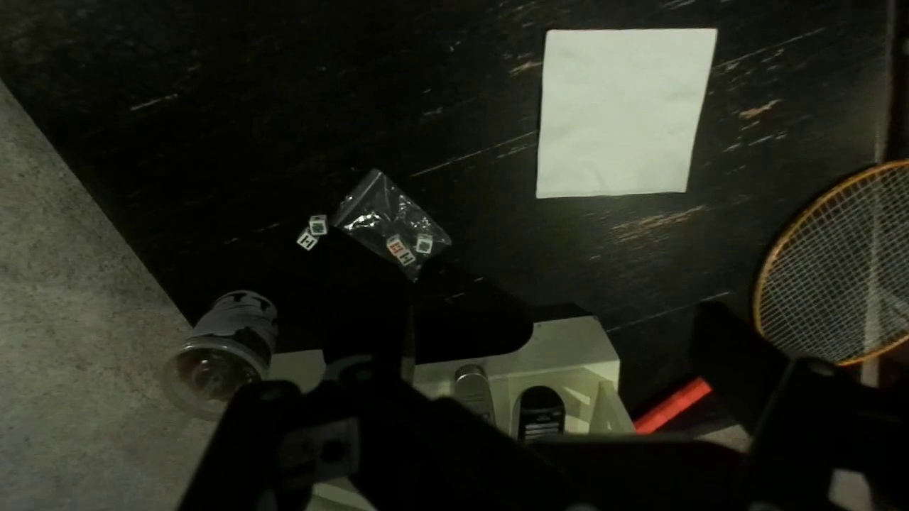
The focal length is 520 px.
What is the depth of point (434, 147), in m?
0.532
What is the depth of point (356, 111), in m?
0.513
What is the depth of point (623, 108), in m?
0.517
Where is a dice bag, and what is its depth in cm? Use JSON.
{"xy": [391, 221], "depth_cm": 56.1}
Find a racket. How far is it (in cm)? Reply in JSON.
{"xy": [838, 269], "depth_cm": 61.5}
